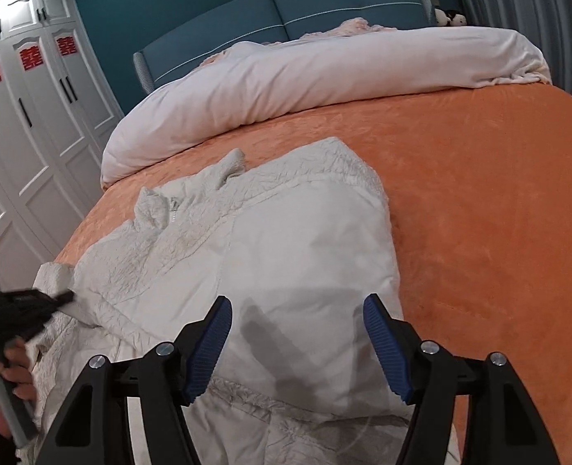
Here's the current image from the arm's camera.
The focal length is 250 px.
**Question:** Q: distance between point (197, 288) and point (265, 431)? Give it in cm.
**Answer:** 12

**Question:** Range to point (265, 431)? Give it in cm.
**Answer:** 12

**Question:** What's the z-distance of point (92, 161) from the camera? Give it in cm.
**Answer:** 132

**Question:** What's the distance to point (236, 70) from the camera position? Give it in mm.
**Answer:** 570

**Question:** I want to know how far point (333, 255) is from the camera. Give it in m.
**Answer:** 0.14

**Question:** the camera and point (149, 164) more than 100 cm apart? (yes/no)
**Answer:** no

